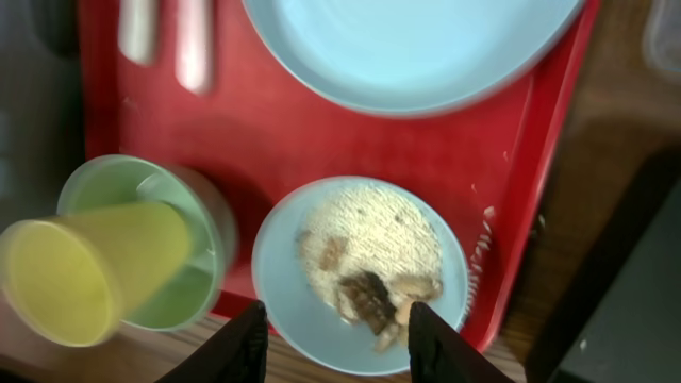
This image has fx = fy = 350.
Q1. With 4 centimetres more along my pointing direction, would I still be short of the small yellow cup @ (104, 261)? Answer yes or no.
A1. yes

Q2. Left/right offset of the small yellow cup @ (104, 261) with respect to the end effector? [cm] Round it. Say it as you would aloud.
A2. twelve centimetres to the left

